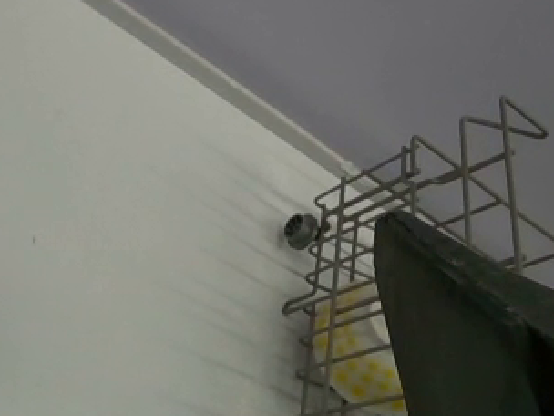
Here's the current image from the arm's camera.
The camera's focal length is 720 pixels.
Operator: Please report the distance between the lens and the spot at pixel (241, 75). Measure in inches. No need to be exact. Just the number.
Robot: 29
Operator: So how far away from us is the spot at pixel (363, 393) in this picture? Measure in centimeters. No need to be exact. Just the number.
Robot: 60
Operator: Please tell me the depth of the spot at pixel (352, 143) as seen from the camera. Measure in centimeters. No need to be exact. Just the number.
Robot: 80
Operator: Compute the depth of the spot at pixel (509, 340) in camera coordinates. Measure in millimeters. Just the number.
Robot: 91
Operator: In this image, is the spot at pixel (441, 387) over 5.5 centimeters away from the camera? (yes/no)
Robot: yes
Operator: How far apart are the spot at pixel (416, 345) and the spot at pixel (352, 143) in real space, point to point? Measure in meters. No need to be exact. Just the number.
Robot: 0.68
